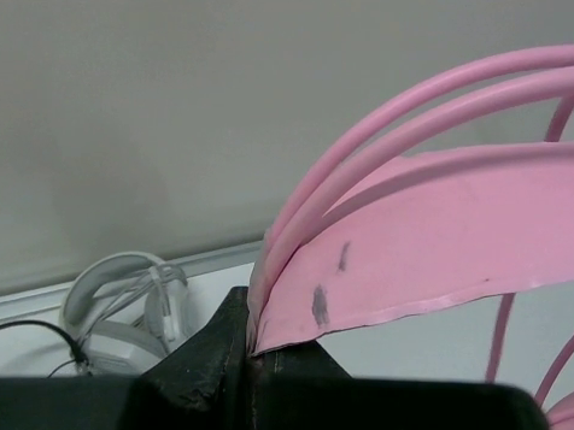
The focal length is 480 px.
farther object (the surface at (x=441, y=367) | the surface at (x=68, y=60)) = the surface at (x=441, y=367)
farther object (the surface at (x=75, y=296) | the surface at (x=321, y=288)) = the surface at (x=75, y=296)
farther object (the surface at (x=239, y=318) | the surface at (x=215, y=148)) = the surface at (x=215, y=148)
sensor-to-surface at (x=150, y=278) distance = 64.0 centimeters
Euclidean distance the surface at (x=75, y=296) to the surface at (x=441, y=367) = 54.9 centimeters
the surface at (x=239, y=318) → the surface at (x=68, y=60) length = 46.9 centimeters
